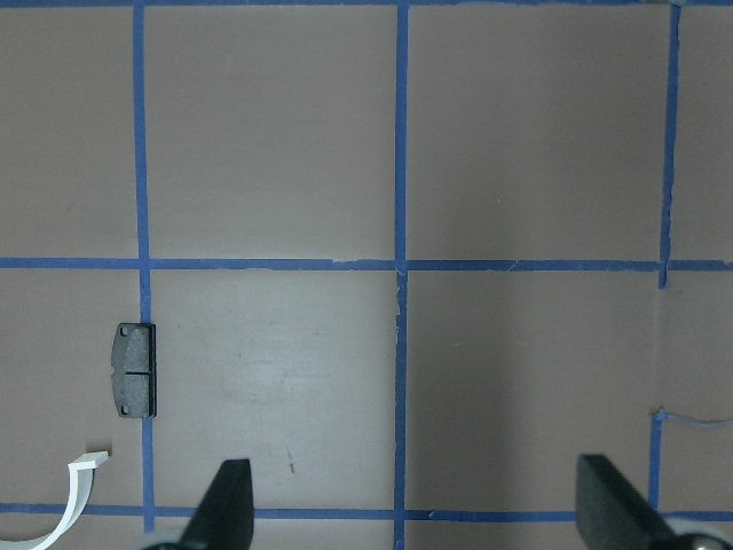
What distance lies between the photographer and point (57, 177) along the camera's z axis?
0.492 m

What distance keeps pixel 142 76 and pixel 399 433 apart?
407mm

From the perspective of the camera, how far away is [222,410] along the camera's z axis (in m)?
0.504

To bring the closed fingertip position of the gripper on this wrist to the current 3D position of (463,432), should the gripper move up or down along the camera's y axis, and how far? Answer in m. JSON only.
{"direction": "down", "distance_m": 0.089}

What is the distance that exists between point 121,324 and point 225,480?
1.361 feet

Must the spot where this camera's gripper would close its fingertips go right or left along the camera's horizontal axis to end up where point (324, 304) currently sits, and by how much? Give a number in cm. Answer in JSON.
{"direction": "left", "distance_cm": 5.4}

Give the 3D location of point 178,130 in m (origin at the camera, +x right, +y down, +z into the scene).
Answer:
(-0.176, -0.135, 0.487)

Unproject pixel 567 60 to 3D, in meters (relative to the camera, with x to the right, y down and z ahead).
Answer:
(0.178, -0.195, 0.477)

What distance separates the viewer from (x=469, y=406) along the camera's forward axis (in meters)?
0.500

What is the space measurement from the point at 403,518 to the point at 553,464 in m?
0.151

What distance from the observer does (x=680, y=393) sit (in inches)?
19.55

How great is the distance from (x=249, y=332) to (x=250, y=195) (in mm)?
128

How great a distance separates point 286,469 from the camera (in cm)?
50.7

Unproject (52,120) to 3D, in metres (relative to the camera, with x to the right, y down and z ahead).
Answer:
(-0.293, -0.144, 0.489)

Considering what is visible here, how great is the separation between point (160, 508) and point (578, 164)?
510mm

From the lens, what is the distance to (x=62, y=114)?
488 mm

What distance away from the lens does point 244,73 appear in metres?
0.483

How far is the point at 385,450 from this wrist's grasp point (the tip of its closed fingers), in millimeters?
361

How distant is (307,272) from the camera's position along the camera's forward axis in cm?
49.5

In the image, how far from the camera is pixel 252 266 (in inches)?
19.49

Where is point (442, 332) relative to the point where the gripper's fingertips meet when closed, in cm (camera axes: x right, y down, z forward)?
(5.6, -0.5, 33.6)

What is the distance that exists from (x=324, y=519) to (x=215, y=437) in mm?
131
